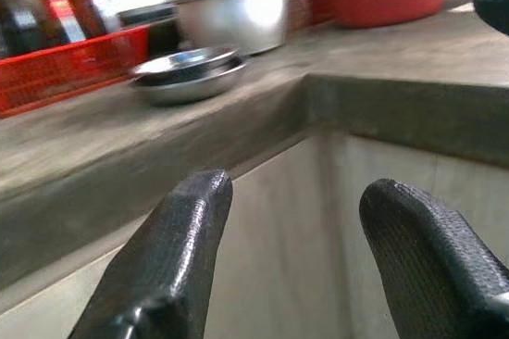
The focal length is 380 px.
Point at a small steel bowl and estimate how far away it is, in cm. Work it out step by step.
Location: (180, 93)
Edge pixels: (141, 97), (242, 72)
Span in pixels = √((242 − 141)² + (97 − 72)²) = 104 px
Physical span ≈ 12.8 cm
Distance = focal length × physical span ÷ span in pixels = 380 × 12.8 ÷ 104 = 46.8 cm
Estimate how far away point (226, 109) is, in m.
0.429
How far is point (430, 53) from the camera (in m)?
0.477
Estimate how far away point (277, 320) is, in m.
0.574
